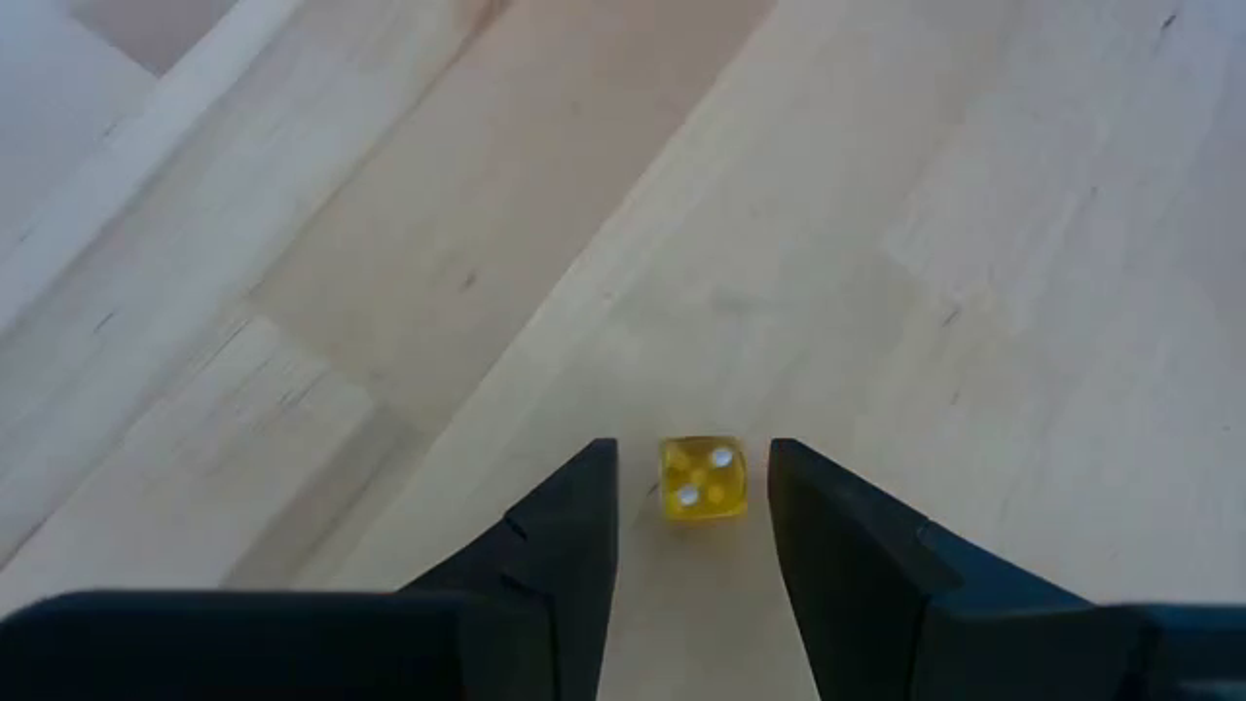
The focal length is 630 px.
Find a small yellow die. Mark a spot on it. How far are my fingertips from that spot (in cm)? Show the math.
Where the fingertips would meet: at (687, 468), depth ~ 11.0 cm
Small yellow die: at (699, 479), depth ~ 11.3 cm
Forward = object depth - fingertip depth = 11.3 - 11.0 = 0.3 cm
Right of the fingertips ~ 0.3 cm
Down from the fingertips ~ 0.3 cm
Straight-line distance = sqrt(forward**2 + right**2 + down**2) = sqrt(0.3**2 + 0.3**2 + 0.3**2) = 0.5 cm
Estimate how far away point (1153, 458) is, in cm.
13.1
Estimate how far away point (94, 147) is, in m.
0.127
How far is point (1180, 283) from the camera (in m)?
0.142
